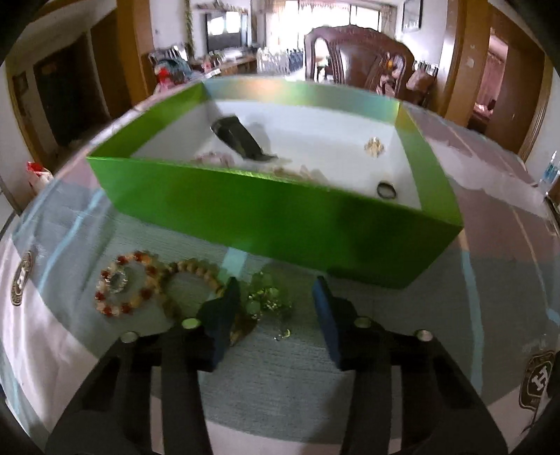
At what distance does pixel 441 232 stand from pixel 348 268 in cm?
6.3

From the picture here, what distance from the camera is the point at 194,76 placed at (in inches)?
88.97

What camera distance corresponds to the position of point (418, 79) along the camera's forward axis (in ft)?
5.184

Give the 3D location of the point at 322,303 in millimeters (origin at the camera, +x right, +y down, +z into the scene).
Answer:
(22, 36, 95)

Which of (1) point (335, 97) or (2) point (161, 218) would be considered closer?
(2) point (161, 218)

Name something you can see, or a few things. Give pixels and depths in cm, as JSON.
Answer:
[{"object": "green trinket", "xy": [268, 298], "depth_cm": 11.9}, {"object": "green box", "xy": [266, 214], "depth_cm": 11.1}]

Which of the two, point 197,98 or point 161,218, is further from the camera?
point 197,98

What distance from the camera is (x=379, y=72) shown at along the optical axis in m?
0.613

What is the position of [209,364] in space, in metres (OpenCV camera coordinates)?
(-0.024, 0.049, 0.063)

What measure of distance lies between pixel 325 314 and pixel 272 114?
251 millimetres

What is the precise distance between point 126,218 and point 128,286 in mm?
77

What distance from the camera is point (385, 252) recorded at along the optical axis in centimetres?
10.7

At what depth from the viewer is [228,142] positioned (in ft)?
0.794

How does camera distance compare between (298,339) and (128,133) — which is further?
(128,133)

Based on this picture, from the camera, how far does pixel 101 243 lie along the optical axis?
15.5cm

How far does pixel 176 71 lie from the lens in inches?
79.72

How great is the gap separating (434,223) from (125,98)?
396.9 centimetres

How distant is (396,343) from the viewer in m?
0.065
